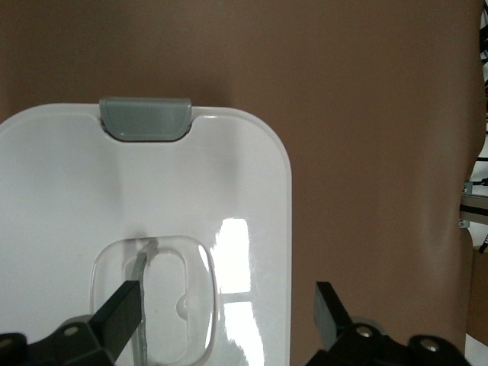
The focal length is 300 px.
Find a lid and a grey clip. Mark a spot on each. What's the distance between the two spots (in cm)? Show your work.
Lid: at (88, 197), depth ≈ 21.9 cm
Grey clip: at (133, 120), depth ≈ 21.2 cm
Gap in the image plane ≈ 6.7 cm
Depth gap = 21.9 − 21.2 = 0.7 cm
Total distance = √(gap in the image plane² + depth gap²) = √(6.7² + 0.7²) = 6.7 cm
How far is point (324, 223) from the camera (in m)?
0.436
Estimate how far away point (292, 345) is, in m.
0.443
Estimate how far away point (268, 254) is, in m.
0.258
